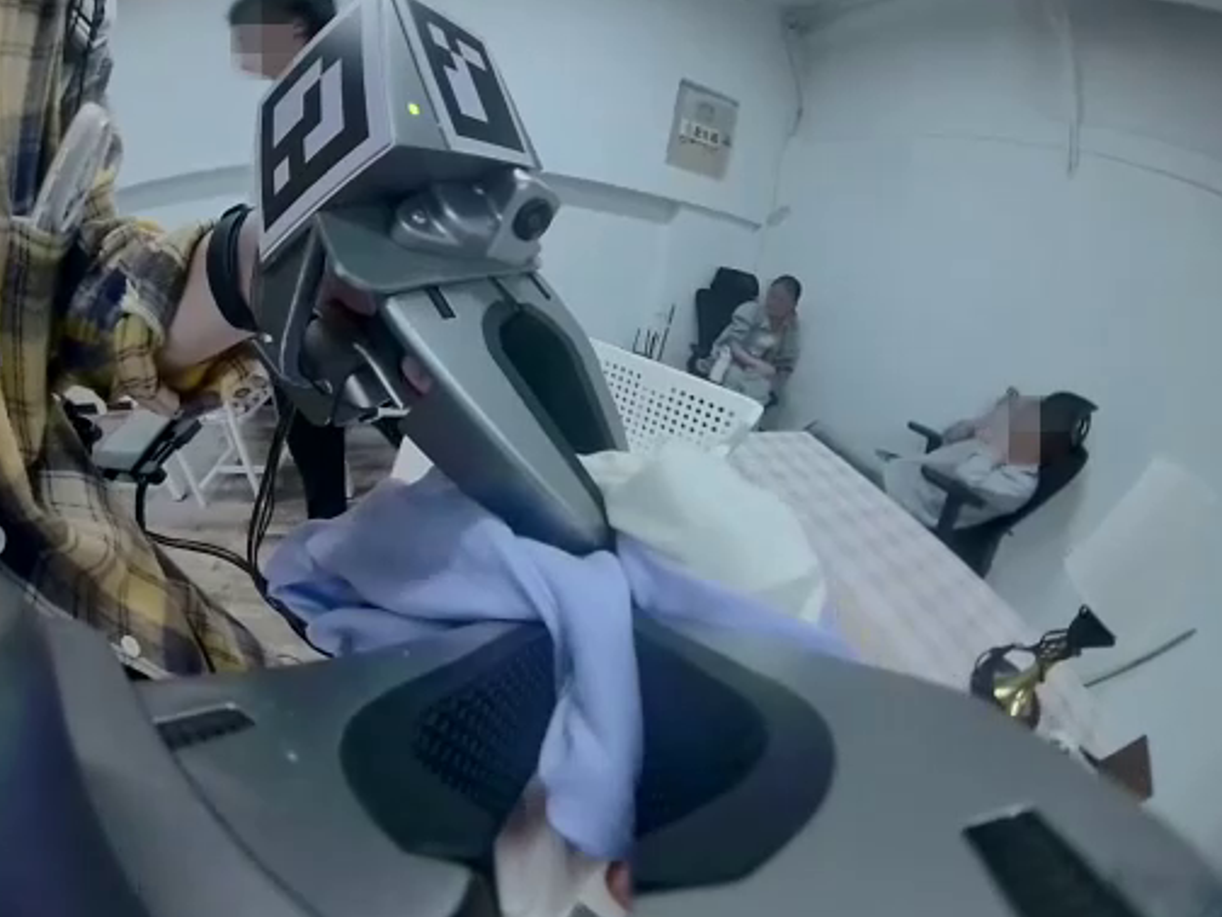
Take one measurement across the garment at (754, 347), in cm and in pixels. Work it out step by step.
Actual size ≈ 42.2 cm
Edges: (723, 332), (795, 368)
Size in the image = √((795 - 723)² + (368 - 332)²) = 80 px
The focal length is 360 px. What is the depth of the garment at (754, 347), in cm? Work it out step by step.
Distance = focal length × actual size / size in the image = 360 × 42.2 / 80 = 189.9 cm
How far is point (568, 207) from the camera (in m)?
1.626
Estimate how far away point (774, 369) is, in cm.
170.7
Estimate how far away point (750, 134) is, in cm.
164.2
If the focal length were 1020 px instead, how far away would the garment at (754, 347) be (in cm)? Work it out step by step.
Distance = focal length × actual size / size in the image = 1020 × 42.2 / 80 = 538.0 cm
